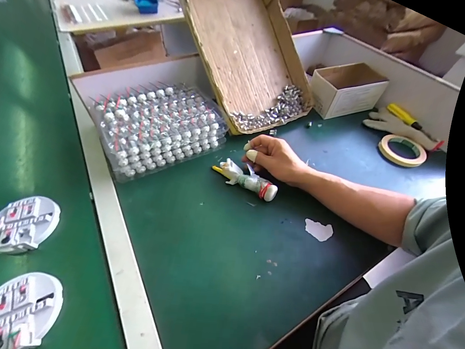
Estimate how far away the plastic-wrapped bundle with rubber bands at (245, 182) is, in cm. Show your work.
Edge pixels: (211, 166), (275, 195)
True span ≈ 15.1 cm
Span in pixels = √((275 - 211)² + (195 - 166)²) = 70 px
Focal length ≈ 210 px
Distance from the camera = focal length · true span / span in pixels = 210 · 15.1 / 70 = 45.3 cm
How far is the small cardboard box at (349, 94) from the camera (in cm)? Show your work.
Edge pixels: (312, 94), (389, 81)
True span ≈ 23.9 cm
Span in pixels = √((389 - 312)² + (94 - 81)²) = 78 px
Distance from the camera = focal length · true span / span in pixels = 210 · 23.9 / 78 = 64.3 cm
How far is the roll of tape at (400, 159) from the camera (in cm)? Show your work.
Edge pixels: (380, 140), (423, 162)
True span ≈ 13.0 cm
Span in pixels = √((423 - 380)² + (162 - 140)²) = 48 px
Distance from the camera = focal length · true span / span in pixels = 210 · 13.0 / 48 = 56.9 cm
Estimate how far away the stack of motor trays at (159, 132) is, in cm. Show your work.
Edge pixels: (102, 144), (217, 105)
True span ≈ 28.7 cm
Span in pixels = √((217 - 102)² + (144 - 105)²) = 121 px
Distance from the camera = focal length · true span / span in pixels = 210 · 28.7 / 121 = 49.8 cm
